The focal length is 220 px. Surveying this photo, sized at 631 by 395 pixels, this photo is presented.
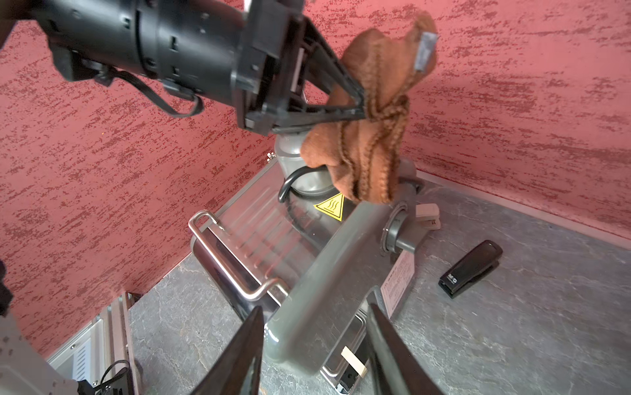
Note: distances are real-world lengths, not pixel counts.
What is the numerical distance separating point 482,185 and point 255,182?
486mm

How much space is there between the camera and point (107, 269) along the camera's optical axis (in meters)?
0.565

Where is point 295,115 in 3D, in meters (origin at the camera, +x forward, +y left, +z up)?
(0.147, 0.010, 0.048)

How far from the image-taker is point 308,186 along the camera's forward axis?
213mm

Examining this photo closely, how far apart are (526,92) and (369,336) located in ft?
1.389

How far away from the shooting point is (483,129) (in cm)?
40.1

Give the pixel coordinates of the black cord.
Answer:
[288,184]

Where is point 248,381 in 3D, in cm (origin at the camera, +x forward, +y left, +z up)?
(7.6, 2.2, -6.0)

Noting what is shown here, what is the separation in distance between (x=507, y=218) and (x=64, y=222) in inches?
35.81

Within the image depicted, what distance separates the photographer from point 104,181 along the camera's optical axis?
0.500 metres

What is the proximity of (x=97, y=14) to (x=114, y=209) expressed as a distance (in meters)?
0.567

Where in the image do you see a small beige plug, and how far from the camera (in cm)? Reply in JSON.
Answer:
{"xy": [426, 216], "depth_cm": 42.3}

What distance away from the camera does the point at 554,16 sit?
26.3cm

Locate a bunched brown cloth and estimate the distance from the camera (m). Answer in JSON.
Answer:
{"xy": [369, 146], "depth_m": 0.167}

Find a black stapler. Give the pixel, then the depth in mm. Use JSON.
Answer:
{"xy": [471, 270], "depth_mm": 349}

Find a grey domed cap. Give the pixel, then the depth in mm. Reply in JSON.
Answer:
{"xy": [289, 143], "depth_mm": 203}

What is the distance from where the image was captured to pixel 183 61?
129 mm

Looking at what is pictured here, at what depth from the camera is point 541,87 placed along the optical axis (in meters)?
0.311

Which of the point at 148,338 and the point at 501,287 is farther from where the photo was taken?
the point at 148,338

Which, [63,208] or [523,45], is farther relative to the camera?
[63,208]

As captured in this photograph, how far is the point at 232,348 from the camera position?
0.231 feet

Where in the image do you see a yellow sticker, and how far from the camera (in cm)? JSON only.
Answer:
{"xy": [331, 206], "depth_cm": 20.4}

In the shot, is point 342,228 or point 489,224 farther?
point 489,224
